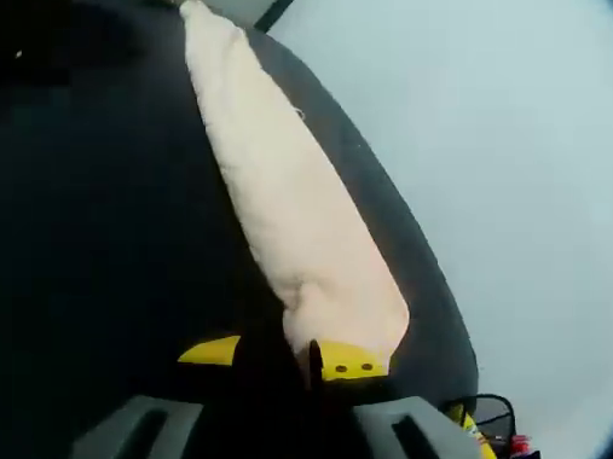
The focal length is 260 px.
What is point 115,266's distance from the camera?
0.10 meters

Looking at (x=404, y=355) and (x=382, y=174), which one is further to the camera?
(x=382, y=174)

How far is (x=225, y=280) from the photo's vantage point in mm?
147

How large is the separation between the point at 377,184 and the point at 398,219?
7.6cm

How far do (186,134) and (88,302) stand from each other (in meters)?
0.15

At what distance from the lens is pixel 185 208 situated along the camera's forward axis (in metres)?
0.15

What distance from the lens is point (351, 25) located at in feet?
1.98

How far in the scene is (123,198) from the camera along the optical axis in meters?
0.12

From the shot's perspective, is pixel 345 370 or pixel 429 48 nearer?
pixel 345 370

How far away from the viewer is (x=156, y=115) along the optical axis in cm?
16.4

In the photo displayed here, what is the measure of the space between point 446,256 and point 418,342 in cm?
30.0

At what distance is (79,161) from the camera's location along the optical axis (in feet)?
0.33

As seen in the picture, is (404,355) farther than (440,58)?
No

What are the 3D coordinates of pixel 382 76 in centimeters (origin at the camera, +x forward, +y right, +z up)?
(56.6, 21.2, 40.1)

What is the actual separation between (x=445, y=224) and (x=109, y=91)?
596 mm

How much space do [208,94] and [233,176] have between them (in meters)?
0.10

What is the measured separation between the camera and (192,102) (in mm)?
206

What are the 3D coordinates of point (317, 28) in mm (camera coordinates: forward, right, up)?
(686, 58, 703)

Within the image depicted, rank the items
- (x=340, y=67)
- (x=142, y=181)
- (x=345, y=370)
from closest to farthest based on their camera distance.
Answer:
(x=345, y=370), (x=142, y=181), (x=340, y=67)

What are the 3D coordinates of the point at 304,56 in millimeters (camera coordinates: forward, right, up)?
(733, 5, 600)

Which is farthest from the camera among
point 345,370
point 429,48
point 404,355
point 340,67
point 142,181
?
point 340,67

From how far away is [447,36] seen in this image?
1.403 feet

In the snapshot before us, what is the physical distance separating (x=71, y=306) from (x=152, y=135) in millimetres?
133
